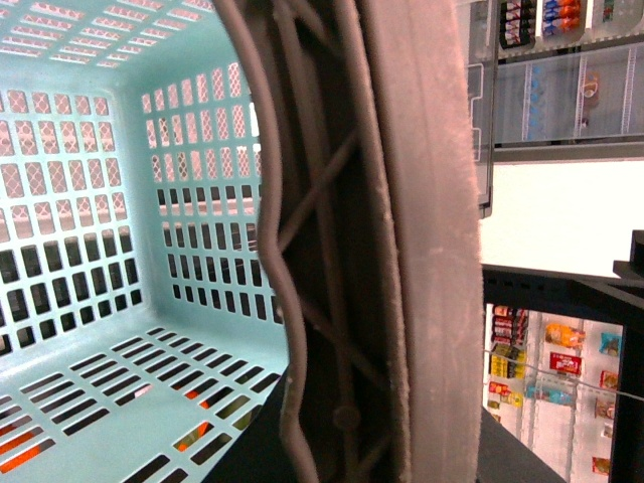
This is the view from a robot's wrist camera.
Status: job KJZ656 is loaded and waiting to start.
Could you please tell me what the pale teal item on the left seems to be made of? It seems to be made of plastic.
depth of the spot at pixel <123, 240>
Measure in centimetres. approximately 32.4 centimeters
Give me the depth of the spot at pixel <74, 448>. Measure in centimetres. approximately 21.7 centimeters
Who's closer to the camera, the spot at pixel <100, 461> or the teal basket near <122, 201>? the spot at pixel <100, 461>
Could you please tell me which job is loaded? The loaded job is KJZ656.
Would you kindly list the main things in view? Basket, long brown object, shelves, packaged goods
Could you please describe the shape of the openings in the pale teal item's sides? Roughly rectangular with rounded corners
